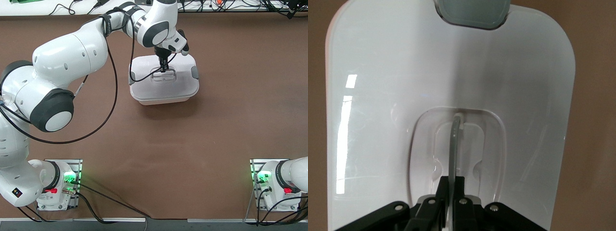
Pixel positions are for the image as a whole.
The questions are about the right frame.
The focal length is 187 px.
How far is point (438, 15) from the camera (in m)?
0.178
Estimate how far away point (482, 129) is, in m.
0.206
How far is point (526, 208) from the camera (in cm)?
22.1
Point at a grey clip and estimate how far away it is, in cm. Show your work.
Location: (471, 12)
Edges: (438, 15), (507, 15)
Apparent size = 507 - 438 = 69 px
Physical size ≈ 6.9 cm
Depth = focal length × physical size / apparent size = 187 × 6.9 / 69 = 18.7 cm
